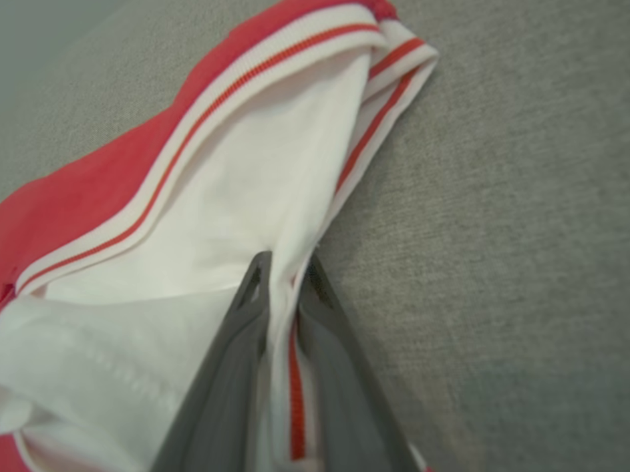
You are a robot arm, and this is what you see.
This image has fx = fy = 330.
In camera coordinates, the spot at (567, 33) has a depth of 9.1 centimetres.
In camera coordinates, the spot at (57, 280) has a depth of 11.6 centimetres.
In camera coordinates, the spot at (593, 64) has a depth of 8.6 centimetres.
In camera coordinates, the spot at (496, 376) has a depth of 7.4 centimetres.
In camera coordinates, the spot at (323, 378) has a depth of 6.5 centimetres.
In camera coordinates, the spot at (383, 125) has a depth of 9.9 centimetres.
